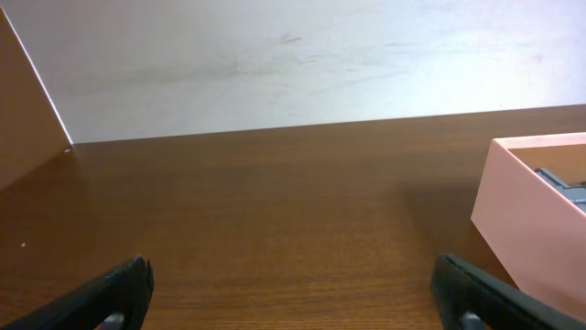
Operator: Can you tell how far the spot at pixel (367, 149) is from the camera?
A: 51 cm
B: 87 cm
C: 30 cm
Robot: A
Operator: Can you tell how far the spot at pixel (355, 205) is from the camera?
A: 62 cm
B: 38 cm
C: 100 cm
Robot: B
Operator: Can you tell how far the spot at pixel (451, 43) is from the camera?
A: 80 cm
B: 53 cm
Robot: B
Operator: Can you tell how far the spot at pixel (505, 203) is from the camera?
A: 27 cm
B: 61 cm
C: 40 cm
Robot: A
